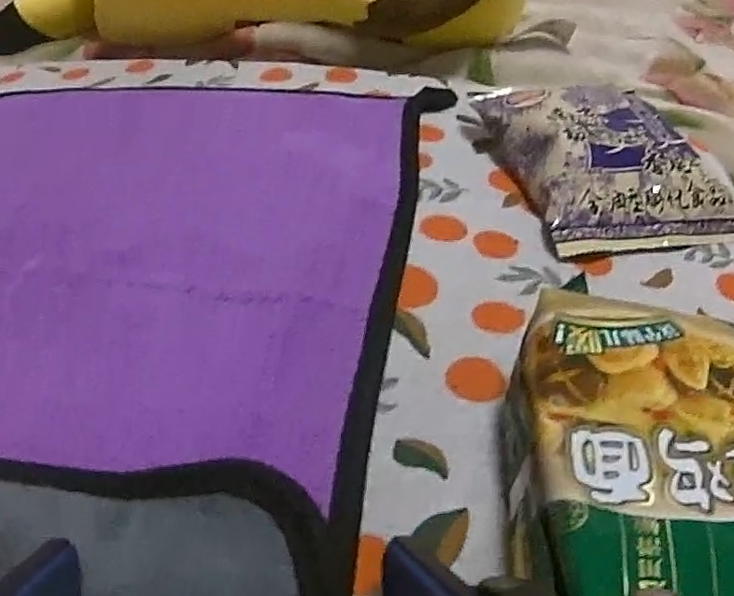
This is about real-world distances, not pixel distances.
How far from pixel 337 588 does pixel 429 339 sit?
11.9cm

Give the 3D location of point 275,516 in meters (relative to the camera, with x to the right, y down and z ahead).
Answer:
(-0.020, 0.050, 0.154)

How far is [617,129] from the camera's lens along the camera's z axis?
324 mm

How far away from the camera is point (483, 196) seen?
0.32 m

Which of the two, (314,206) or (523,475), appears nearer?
(523,475)

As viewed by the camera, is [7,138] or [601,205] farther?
[7,138]

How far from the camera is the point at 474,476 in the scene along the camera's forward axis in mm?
196

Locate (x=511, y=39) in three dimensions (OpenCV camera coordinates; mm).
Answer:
(125, -213, 538)

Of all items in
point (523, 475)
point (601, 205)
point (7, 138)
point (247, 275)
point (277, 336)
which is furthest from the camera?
point (7, 138)

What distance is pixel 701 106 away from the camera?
1.605ft

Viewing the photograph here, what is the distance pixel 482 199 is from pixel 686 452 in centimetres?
18.3

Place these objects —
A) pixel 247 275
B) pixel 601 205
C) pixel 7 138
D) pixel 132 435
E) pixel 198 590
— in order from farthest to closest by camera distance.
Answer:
pixel 7 138 > pixel 601 205 > pixel 247 275 > pixel 132 435 > pixel 198 590

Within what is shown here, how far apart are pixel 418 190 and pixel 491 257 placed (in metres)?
0.05

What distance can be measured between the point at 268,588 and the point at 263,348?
105 mm

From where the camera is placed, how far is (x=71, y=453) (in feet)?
0.63

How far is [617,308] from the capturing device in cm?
19.9

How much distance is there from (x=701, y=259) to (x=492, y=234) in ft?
0.34

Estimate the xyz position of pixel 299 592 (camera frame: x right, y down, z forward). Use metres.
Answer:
(-0.013, 0.063, 0.138)

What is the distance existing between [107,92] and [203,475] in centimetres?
31.9

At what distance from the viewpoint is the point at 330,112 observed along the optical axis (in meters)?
0.38

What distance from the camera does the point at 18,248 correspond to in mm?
273

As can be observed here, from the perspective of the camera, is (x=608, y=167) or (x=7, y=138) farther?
(x=7, y=138)

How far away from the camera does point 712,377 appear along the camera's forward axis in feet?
0.60
